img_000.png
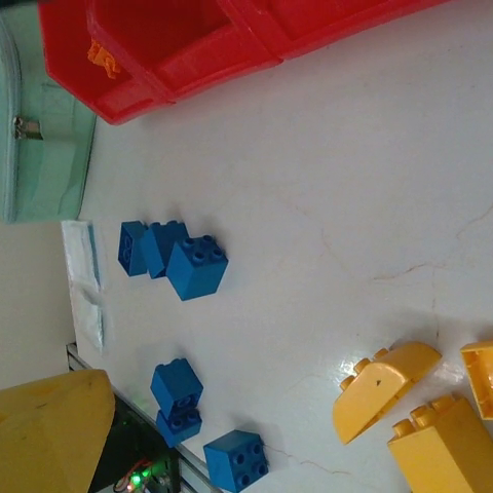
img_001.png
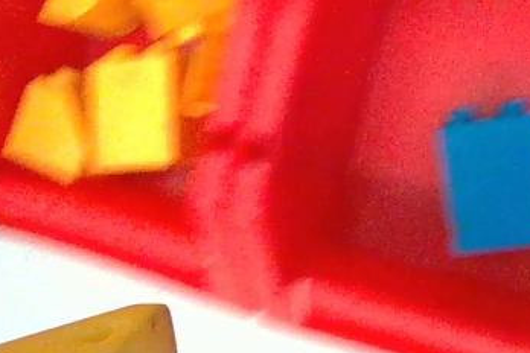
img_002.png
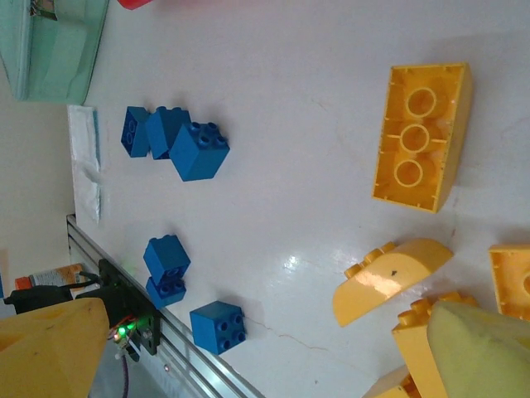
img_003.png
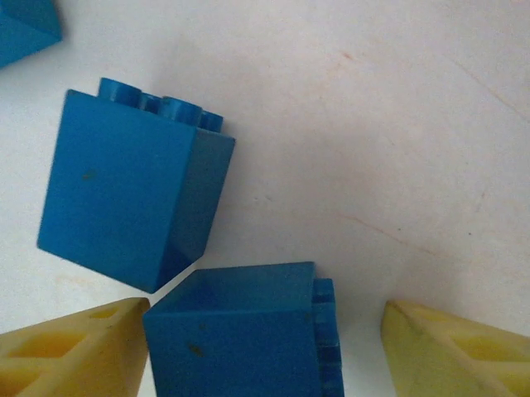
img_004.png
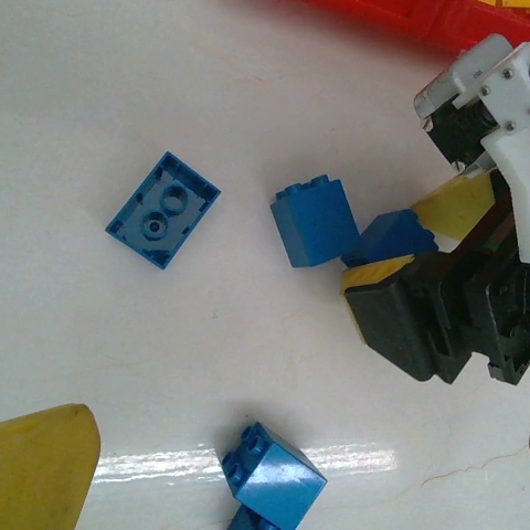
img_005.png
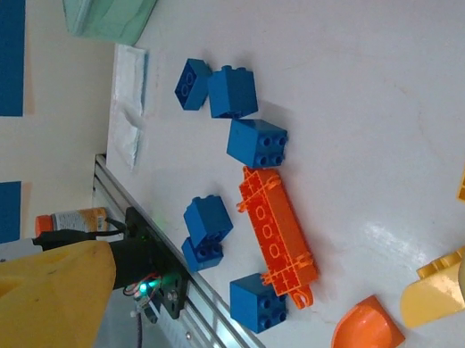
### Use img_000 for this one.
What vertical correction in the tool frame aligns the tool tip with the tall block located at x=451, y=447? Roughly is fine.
8cm down.

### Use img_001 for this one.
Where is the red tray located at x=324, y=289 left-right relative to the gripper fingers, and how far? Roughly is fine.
1cm left.

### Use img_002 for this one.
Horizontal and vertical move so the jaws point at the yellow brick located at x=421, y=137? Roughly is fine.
7cm right, then 3cm up.

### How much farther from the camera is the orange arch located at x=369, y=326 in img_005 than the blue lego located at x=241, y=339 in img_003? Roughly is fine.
15cm.

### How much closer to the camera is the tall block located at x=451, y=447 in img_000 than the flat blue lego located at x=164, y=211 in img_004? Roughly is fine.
3cm.

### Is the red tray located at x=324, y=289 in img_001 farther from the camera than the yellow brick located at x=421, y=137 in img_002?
Yes.

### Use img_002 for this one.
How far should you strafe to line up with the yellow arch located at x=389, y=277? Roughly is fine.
6cm right.

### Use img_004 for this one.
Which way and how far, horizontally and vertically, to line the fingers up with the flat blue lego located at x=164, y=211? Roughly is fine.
7cm left, then 1cm up.

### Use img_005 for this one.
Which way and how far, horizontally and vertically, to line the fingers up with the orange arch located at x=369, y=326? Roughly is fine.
5cm right, then 14cm down.

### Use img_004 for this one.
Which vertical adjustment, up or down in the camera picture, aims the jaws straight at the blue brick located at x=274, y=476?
Down.

